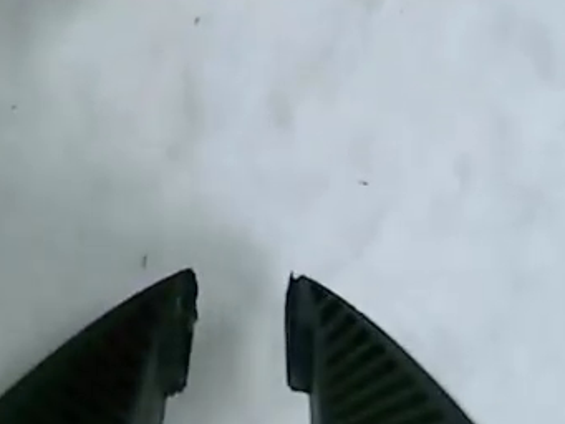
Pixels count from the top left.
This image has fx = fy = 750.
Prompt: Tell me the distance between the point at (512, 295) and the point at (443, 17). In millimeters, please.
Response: 64 mm

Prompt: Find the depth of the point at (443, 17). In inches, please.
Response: It's about 6.7 in away.

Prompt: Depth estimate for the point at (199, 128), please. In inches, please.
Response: I'd estimate 6.3 in.

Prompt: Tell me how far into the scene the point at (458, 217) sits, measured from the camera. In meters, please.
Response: About 0.167 m from the camera.

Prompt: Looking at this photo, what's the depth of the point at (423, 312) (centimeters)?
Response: The depth is 16.3 cm.

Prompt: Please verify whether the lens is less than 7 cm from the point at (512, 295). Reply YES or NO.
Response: NO

